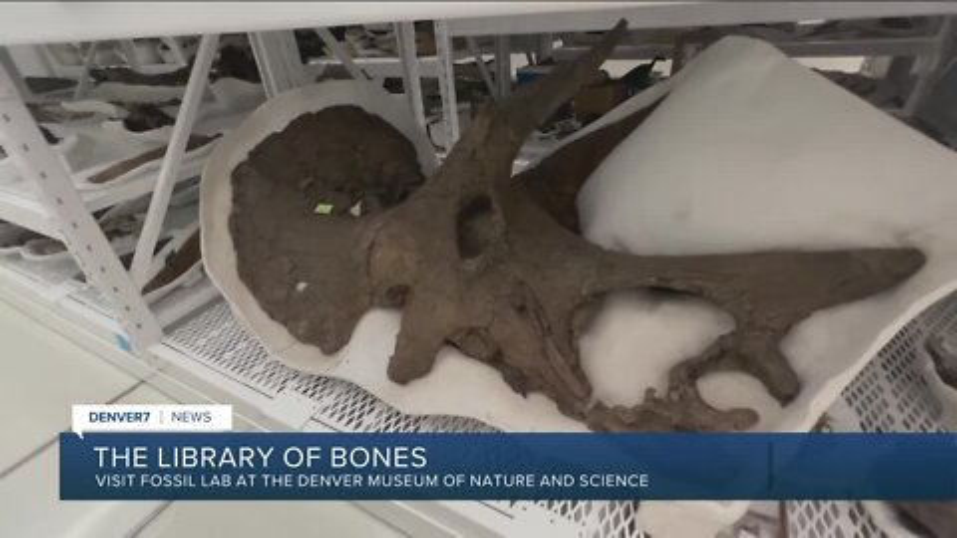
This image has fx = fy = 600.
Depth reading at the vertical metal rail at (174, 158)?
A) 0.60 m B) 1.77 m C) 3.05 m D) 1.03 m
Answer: B
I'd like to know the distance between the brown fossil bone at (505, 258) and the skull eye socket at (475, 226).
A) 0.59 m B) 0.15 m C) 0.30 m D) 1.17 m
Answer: B
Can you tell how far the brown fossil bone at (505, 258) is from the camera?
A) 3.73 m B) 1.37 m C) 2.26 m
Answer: B
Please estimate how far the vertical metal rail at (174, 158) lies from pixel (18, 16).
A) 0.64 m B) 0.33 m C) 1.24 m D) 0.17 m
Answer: A
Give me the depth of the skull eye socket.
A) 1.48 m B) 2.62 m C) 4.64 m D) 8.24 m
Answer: A
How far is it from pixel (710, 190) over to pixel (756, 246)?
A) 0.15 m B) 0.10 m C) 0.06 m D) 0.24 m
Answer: A
